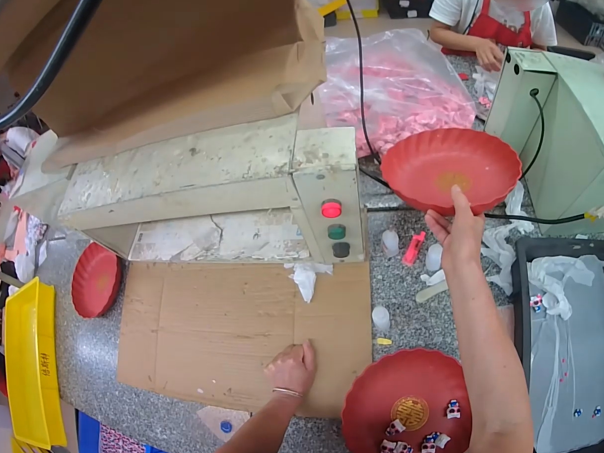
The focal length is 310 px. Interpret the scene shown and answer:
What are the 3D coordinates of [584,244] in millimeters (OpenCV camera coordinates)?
(540, 25, 399)

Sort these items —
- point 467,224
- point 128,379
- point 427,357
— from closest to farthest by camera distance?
point 467,224 → point 427,357 → point 128,379

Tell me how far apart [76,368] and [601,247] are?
143.5cm

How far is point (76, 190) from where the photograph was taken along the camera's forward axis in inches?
21.52

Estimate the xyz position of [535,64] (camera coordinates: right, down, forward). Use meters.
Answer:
(0.428, -0.320, 0.388)

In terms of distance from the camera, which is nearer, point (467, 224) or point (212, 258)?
point (467, 224)

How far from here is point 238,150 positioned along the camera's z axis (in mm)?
423

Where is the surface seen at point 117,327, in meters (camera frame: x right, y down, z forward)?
(-0.532, 0.274, 0.718)

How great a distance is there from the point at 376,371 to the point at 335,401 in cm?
10.6

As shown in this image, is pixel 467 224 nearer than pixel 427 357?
Yes

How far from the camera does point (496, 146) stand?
0.477m

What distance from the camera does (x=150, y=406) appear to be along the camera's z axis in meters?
0.598

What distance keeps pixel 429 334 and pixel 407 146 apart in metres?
0.371

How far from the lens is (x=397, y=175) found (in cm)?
54.0

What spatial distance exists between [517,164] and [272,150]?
396 mm

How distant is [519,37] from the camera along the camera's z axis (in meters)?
0.705

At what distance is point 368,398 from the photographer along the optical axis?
18.47 inches

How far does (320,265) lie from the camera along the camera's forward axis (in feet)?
2.021

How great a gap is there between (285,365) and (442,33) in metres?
1.080

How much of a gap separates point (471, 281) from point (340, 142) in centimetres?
24.1

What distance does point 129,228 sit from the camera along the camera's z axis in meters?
0.763

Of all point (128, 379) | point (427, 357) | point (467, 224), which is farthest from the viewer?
point (128, 379)
